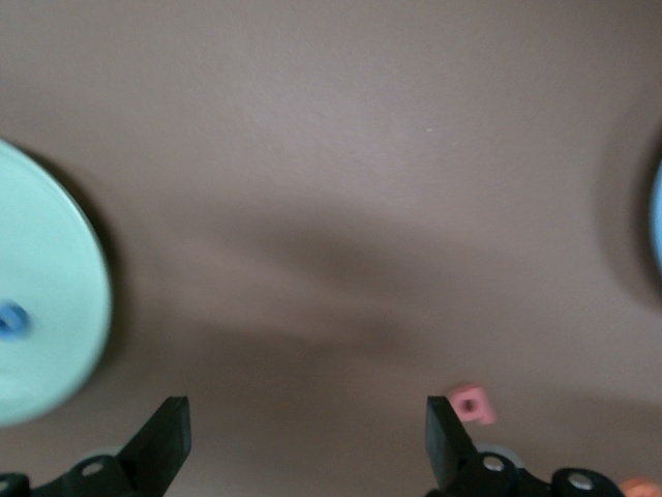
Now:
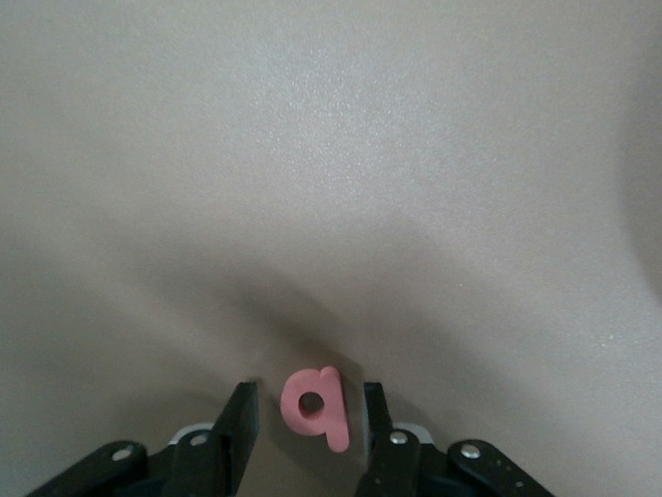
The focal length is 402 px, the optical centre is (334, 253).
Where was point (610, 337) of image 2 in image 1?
[614, 326]
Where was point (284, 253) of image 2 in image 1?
[431, 333]
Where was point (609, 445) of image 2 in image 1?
[627, 380]
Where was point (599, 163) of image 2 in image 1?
[586, 241]
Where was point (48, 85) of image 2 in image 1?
[282, 285]
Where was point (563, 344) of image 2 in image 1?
[589, 336]
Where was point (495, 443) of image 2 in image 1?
[566, 396]
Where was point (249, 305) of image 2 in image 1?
[419, 365]
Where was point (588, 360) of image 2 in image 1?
[605, 341]
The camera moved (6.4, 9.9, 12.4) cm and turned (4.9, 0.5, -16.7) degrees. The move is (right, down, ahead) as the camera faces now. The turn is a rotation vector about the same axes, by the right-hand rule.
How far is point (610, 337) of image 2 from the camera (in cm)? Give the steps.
Same point in image 1: (614, 326)
Lens distortion: small
Corrected for the turn = (614, 326) rotated by (-4.9, -0.5, 16.7) degrees = (578, 441)
Shift in y = 441 - 337 = 104 px
Pixels from centre = 441 - 253 = 188 px
Depth = (focal length * move down - pixels from centre * move ahead) / shift = (402 * 9.9 - 188 * 12.4) / 104 = (3979.8 - 2331.2) / 104 = 1648.6 / 104 = 15.9 cm
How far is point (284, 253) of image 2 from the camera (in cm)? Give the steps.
Same point in image 1: (431, 333)
Lens distortion: small
Corrected for the turn = (431, 333) rotated by (-4.9, -0.5, 16.7) degrees = (397, 394)
Shift in y = 394 - 253 = 141 px
Pixels from centre = 394 - 253 = 141 px
Depth = (focal length * move down - pixels from centre * move ahead) / shift = (402 * 9.9 - 141 * 12.4) / 141 = (3979.8 - 1748.4) / 141 = 2231.4 / 141 = 15.8 cm
